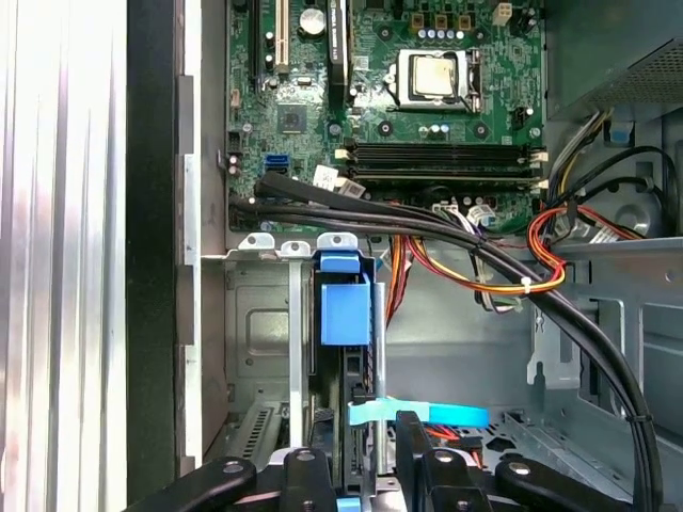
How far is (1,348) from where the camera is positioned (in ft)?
1.066

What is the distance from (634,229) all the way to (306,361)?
309 mm

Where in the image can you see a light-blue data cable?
(423, 414)

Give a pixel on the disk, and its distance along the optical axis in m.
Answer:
[359,396], 0.180 m

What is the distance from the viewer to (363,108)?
325mm

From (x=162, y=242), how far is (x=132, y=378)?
0.053m

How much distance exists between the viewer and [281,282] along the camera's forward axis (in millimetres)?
333

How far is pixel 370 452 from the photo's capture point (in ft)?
0.629

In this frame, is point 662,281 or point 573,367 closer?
point 662,281

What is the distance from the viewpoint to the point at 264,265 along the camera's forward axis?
1.090 ft

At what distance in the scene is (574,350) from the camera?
28.6 centimetres

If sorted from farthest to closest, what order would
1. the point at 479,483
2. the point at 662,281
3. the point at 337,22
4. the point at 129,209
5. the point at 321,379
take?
1. the point at 337,22
2. the point at 662,281
3. the point at 321,379
4. the point at 129,209
5. the point at 479,483

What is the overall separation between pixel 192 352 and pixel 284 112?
21.5cm

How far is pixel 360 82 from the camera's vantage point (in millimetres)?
325

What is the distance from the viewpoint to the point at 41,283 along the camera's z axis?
0.326 meters

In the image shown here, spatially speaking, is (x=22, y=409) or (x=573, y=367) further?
(x=22, y=409)

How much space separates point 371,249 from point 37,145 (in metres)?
0.275

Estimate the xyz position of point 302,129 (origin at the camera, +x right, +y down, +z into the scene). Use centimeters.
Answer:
(-3.0, -10.1, 32.2)

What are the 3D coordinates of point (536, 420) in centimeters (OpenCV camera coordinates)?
(15.6, 12.8, 33.6)
